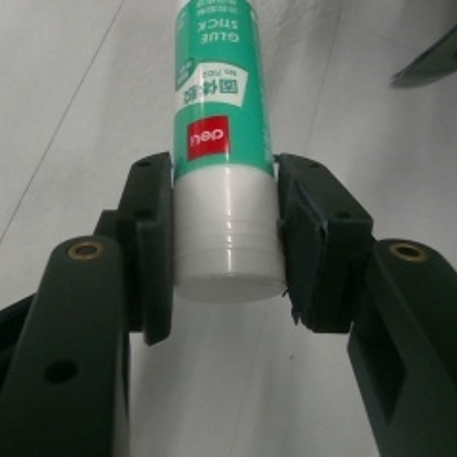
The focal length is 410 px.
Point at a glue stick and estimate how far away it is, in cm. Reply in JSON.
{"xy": [227, 252], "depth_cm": 7.9}
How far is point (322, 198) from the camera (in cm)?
7.8
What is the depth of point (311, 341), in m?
0.14
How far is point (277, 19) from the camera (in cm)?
18.5
